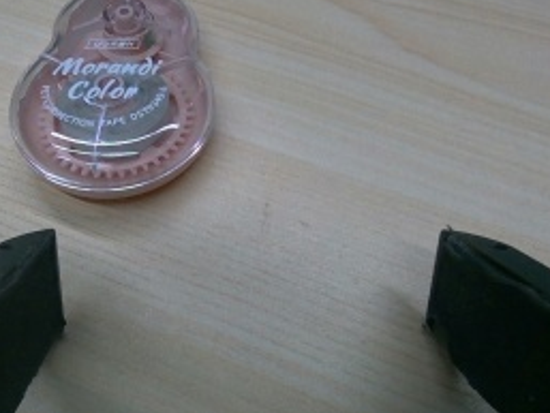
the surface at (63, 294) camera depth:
10.0cm
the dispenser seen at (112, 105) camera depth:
10.7cm
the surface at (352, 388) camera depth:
10.0cm
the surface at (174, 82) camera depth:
11.8cm
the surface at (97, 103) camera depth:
10.7cm
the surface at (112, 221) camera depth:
11.1cm
